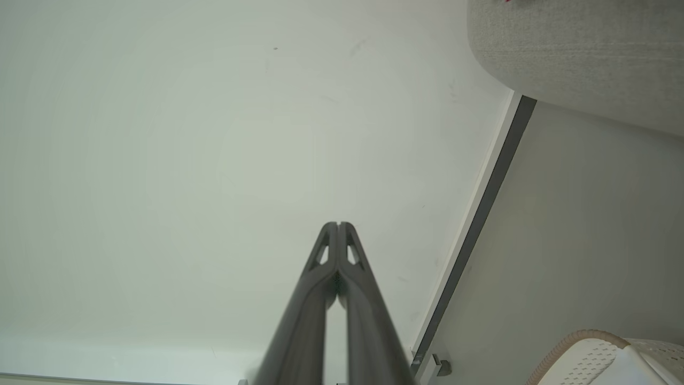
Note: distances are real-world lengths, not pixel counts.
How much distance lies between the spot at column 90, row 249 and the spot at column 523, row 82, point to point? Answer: 40.2 inches
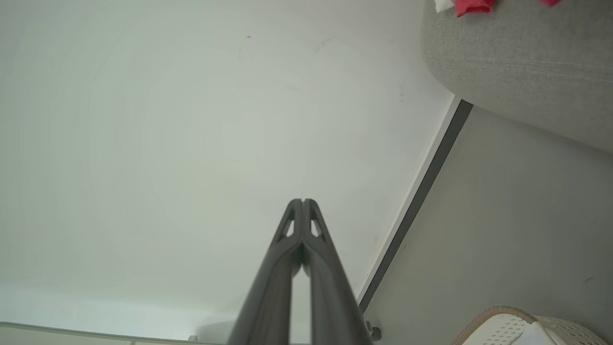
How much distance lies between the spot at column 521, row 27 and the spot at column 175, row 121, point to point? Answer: 25.5 inches
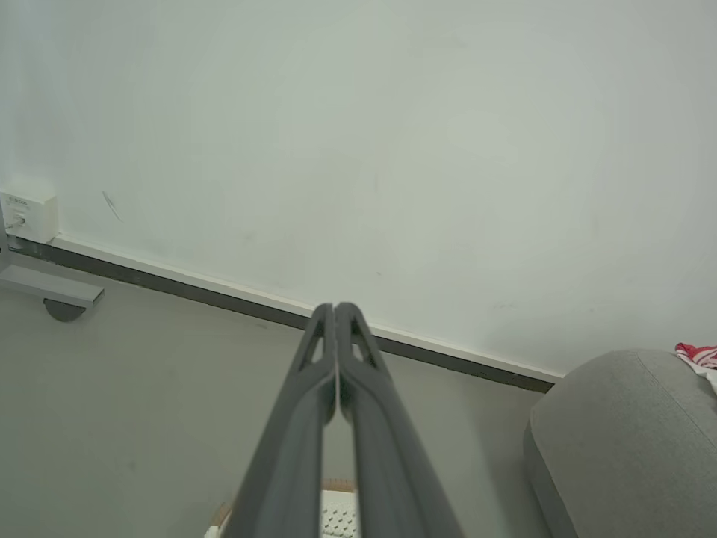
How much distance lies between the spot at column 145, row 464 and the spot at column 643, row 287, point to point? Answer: 39.0 inches
